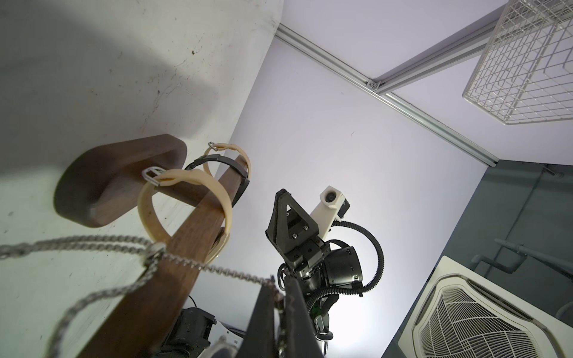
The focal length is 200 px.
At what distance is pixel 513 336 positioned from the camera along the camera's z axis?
4.382 feet

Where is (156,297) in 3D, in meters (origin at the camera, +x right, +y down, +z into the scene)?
(-0.045, 0.040, 0.072)

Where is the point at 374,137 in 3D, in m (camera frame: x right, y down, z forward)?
(0.348, -0.138, 0.749)

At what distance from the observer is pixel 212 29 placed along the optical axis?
0.20m

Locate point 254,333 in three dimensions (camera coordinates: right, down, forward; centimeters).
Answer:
(-0.9, 4.6, 6.3)

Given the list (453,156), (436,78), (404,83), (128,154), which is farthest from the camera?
(453,156)

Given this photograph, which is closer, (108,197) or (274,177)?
(108,197)

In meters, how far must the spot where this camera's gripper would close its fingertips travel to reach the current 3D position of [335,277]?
0.29

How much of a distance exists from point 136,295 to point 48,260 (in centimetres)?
11.4

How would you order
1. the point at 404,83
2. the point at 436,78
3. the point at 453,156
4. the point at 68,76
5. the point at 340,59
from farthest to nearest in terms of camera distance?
1. the point at 453,156
2. the point at 340,59
3. the point at 404,83
4. the point at 436,78
5. the point at 68,76

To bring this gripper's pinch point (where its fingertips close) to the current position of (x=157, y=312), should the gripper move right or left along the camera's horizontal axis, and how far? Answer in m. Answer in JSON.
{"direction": "left", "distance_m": 0.043}

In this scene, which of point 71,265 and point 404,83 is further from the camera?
point 404,83

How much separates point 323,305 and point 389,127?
639 millimetres

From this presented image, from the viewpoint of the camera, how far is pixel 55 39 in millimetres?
80

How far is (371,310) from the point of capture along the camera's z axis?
848 mm

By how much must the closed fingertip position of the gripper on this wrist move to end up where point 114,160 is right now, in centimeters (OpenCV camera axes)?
(-10.5, -6.0, 3.1)

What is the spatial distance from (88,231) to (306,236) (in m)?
0.24

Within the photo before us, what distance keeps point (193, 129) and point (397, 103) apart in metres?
0.72

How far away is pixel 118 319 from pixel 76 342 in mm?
247

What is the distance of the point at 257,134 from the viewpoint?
28.04 inches

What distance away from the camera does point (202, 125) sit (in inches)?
11.98

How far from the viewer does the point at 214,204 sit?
135 millimetres

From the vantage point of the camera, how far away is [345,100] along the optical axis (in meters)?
0.72

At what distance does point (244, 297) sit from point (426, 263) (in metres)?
0.76

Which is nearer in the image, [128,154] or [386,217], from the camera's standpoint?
[128,154]

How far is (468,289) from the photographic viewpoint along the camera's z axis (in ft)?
5.53

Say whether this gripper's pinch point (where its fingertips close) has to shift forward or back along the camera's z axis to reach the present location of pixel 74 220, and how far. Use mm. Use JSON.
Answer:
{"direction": "forward", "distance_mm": 26}
